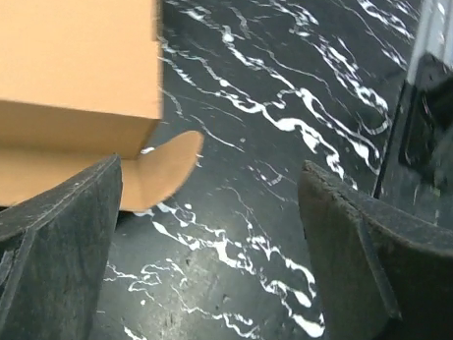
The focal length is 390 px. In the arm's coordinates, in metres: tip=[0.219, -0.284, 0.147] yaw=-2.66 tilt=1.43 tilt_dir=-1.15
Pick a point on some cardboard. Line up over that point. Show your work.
Cardboard: at (34, 72)
Spot straight below the gripper: (127, 245)
Gap right in the picture ≈ -0.077 m
Gap up in the picture ≈ 0.075 m
Picture right, in the arm's axes = (cos(yaw), sin(yaw)) = (cos(-2.66), sin(-2.66)) = (-0.886, -0.463)
Picture up, in the arm's axes = (-sin(yaw), cos(yaw)) = (0.463, -0.886)
Move = gap right * picture right + gap up * picture up = -0.077 * (-0.886, -0.463) + 0.075 * (0.463, -0.886) = (0.103, -0.031) m
New position = tip + move = (0.219, -0.284) + (0.103, -0.031) = (0.322, -0.315) m
Length of the move = sqrt(0.103^2 + (-0.031)^2) = 0.108 m
Already lined up (within 0.02 m)? 0.108 >= 0.02, so no
